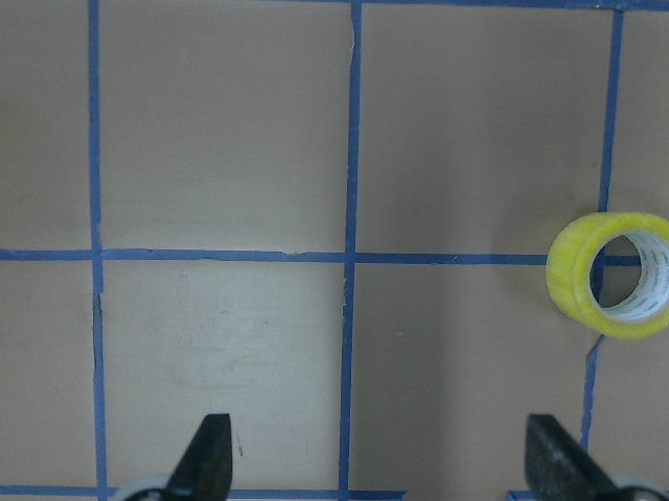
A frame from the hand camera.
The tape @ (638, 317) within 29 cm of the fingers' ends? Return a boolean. false
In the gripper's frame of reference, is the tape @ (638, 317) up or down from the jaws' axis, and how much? down by 2.9 cm
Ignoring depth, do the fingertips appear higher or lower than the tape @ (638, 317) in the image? lower
